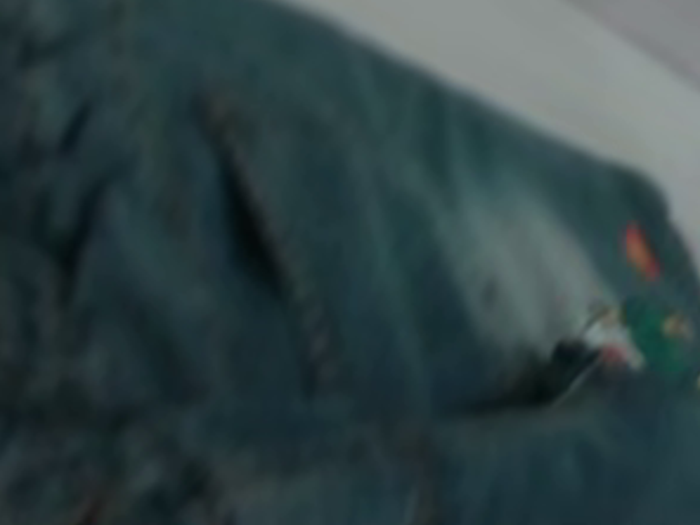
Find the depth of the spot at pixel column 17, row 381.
About 0.290 m.
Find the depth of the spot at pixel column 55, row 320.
About 0.309 m.
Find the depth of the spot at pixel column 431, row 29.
About 0.622 m.
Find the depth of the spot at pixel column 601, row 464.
About 0.440 m.
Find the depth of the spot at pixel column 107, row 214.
About 0.343 m.
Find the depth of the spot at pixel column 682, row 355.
About 0.653 m.
